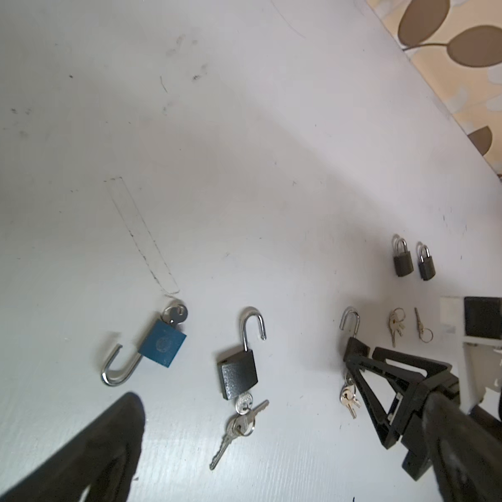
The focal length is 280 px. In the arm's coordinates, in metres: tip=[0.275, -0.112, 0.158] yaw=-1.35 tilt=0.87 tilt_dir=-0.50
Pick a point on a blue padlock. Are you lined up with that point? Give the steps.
Blue padlock: pixel (162, 344)
Where the gripper would land, going straight down: (163, 350)
Offset right in the picture ~ -0.001 m
Offset up in the picture ~ 0.005 m
Picture right, in the arm's axes = (cos(yaw), sin(yaw)) = (cos(-1.35), sin(-1.35)) = (0.219, -0.976)
Picture up, in the arm's axes = (-sin(yaw), cos(yaw)) = (0.976, 0.219)
Move = offset right * picture right + offset up * picture up = -0.001 * (0.219, -0.976) + 0.005 * (0.976, 0.219) = (0.005, 0.002) m
New position = tip + move = (0.275, -0.112) + (0.005, 0.002) = (0.280, -0.110) m
Distance to move = sqrt(0.005**2 + 0.002**2) = 0.005 m
Lined up (within 0.02 m)? 0.005 < 0.02, so yes
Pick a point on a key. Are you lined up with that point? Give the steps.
Key: pixel (231, 431)
Where the gripper would land, going straight down: (163, 350)
Offset right in the picture ~ 0.061 m
Offset up in the picture ~ -0.069 m
Picture right, in the arm's axes = (cos(yaw), sin(yaw)) = (cos(-1.35), sin(-1.35)) = (0.219, -0.976)
Picture up, in the arm's axes = (-sin(yaw), cos(yaw)) = (0.976, 0.219)
Move = offset right * picture right + offset up * picture up = 0.061 * (0.219, -0.976) + (-0.069) * (0.976, 0.219) = (-0.054, -0.075) m
New position = tip + move = (0.275, -0.112) + (-0.054, -0.075) = (0.221, -0.187) m
Distance to move = sqrt((-0.054)**2 + (-0.075)**2) = 0.092 m
Lined up (within 0.02 m)? 0.092 >= 0.02, so no
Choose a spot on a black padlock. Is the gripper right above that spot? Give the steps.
Black padlock: pixel (424, 260)
Where the gripper would land, going straight down: (163, 350)
Offset right in the picture ~ 0.388 m
Offset up in the picture ~ 0.086 m
Picture right, in the arm's axes = (cos(yaw), sin(yaw)) = (cos(-1.35), sin(-1.35)) = (0.219, -0.976)
Picture up, in the arm's axes = (-sin(yaw), cos(yaw)) = (0.976, 0.219)
Move = offset right * picture right + offset up * picture up = 0.388 * (0.219, -0.976) + 0.086 * (0.976, 0.219) = (0.169, -0.360) m
New position = tip + move = (0.275, -0.112) + (0.169, -0.360) = (0.444, -0.472) m
Distance to move = sqrt(0.169**2 + (-0.360)**2) = 0.398 m
Lined up (within 0.02 m)? 0.398 >= 0.02, so no
